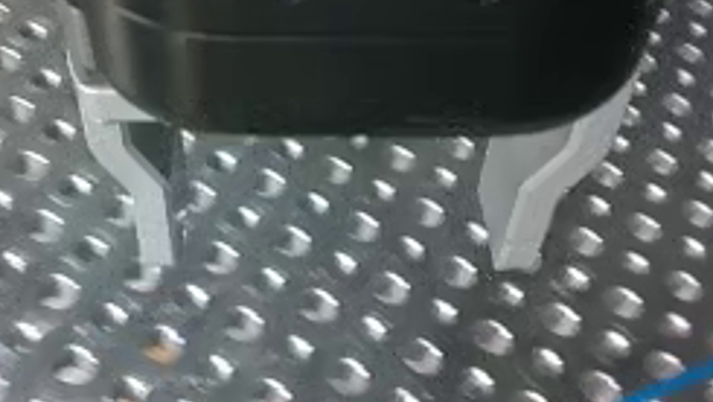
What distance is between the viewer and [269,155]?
0.245 m

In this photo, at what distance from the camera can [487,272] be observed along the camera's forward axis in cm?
23.8

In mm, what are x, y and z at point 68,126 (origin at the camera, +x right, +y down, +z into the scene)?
(-79, -20, 236)

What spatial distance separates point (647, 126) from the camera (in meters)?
0.286

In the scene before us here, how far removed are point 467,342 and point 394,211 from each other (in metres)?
0.042

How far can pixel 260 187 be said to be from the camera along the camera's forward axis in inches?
9.38

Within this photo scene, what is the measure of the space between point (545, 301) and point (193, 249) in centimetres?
9.3

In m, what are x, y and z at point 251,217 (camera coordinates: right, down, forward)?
(-0.028, 0.004, 0.232)

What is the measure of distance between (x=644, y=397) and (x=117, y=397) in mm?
128

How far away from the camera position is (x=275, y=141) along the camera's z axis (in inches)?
9.80

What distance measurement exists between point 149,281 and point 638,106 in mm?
167

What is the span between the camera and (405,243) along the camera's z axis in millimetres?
238

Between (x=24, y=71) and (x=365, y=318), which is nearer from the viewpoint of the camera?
(x=365, y=318)

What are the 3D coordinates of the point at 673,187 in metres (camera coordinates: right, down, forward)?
(0.093, -0.004, 0.272)

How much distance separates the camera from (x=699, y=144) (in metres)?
0.286

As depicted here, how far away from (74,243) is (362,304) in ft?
0.242

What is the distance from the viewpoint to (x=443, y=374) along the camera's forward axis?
217 mm

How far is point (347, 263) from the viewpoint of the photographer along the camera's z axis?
9.03 inches

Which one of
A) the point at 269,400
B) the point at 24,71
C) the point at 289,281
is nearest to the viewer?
the point at 269,400

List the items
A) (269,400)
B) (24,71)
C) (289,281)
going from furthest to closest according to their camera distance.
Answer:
(24,71) → (289,281) → (269,400)

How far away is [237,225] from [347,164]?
0.129 ft

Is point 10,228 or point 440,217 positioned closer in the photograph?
point 10,228

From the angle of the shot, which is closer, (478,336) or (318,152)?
(478,336)
